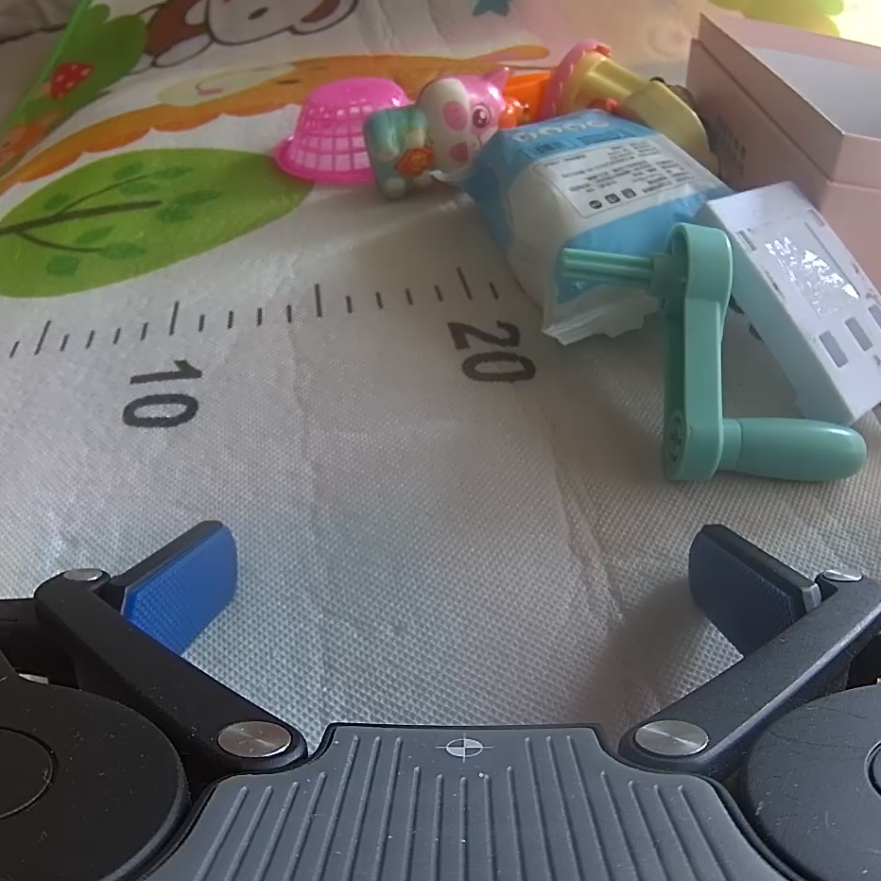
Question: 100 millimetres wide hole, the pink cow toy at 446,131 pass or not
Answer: Yes

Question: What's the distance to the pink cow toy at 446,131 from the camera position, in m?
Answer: 0.272 metres

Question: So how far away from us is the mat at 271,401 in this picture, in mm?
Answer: 196 millimetres

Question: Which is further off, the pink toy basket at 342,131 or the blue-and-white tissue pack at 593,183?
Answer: The pink toy basket

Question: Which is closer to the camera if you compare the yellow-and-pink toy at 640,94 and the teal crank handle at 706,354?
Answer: The teal crank handle

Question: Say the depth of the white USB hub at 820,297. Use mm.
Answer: 187 millimetres

